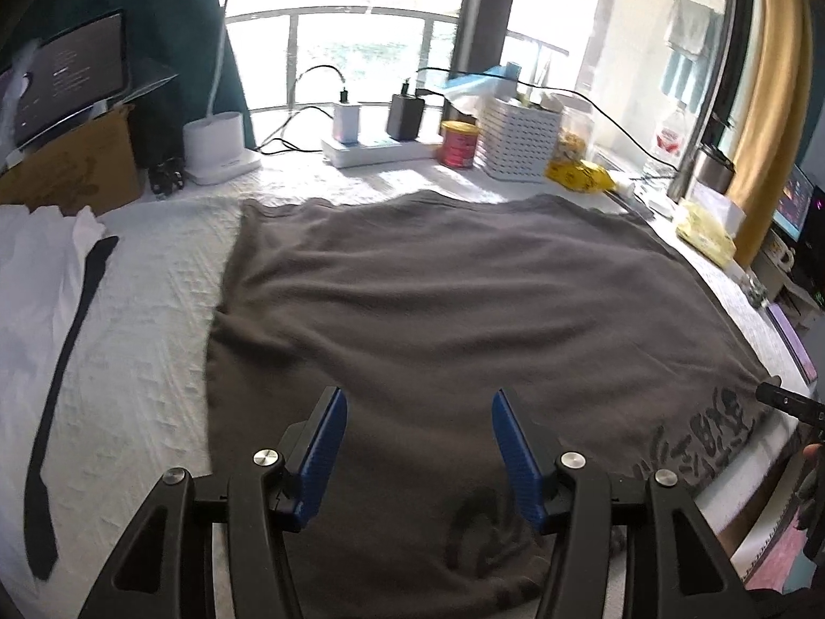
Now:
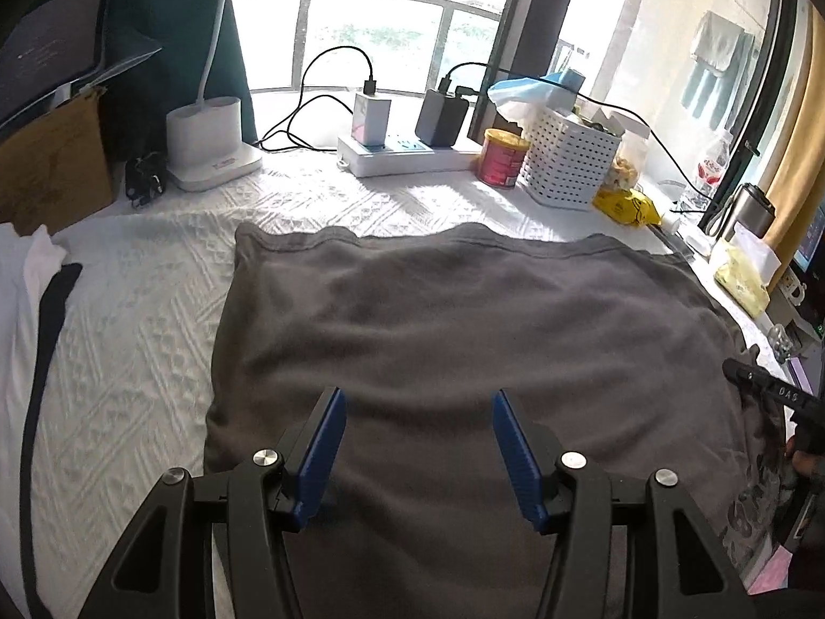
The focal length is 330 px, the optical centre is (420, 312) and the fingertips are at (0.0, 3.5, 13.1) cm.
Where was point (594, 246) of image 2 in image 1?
[536, 203]
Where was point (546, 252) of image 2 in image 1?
[489, 208]
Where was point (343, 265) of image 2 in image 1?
[319, 219]
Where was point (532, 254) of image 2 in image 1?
[475, 209]
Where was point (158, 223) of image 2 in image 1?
[180, 205]
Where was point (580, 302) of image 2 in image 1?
[513, 243]
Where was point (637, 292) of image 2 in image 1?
[577, 236]
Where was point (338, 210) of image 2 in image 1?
[321, 190]
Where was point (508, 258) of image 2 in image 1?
[452, 211]
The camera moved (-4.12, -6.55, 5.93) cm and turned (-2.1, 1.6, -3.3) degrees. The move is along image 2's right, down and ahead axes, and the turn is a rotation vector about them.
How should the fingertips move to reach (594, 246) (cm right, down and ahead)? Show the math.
Match in image 1: (536, 203)
Lens distortion: too large to triangulate
Depth ≈ 28.6 cm
Right of the camera ≈ 17.0 cm
Down from the camera ≈ -6.5 cm
Offset = (right, down, depth) − fingertips = (17.0, -6.5, 28.6) − (0.0, 3.5, 13.1) = (17.0, -10.0, 15.5) cm
Between the fingers? no
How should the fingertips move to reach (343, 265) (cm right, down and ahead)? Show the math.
Match in image 1: (319, 219)
Lens distortion: too large to triangulate
Depth ≈ 20.5 cm
Right of the camera = (x − centre x) × depth / focal length = (343 − 420) × 20.5 / 330 = -4.8 cm
Down from the camera = (y − centre y) × depth / focal length = (265 − 312) × 20.5 / 330 = -2.9 cm
Offset = (right, down, depth) − fingertips = (-4.8, -2.9, 20.5) − (0.0, 3.5, 13.1) = (-4.8, -6.4, 7.4) cm
Between the fingers? no
